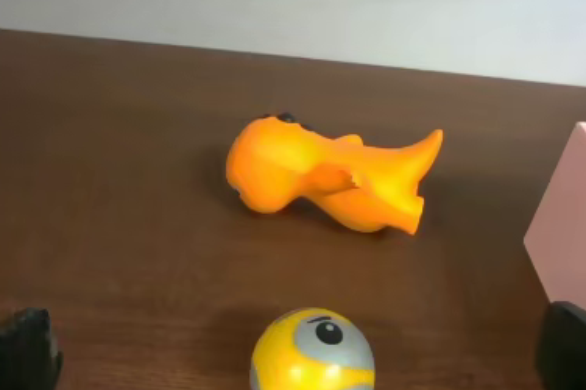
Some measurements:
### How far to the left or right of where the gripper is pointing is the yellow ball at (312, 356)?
Right by 5 millimeters.

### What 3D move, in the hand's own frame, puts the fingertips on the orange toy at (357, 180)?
Right by 35 millimeters, down by 85 millimeters and forward by 211 millimeters.

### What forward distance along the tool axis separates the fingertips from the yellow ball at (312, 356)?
88 millimeters.

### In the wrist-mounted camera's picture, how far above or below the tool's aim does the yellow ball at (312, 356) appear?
Down by 104 millimeters.

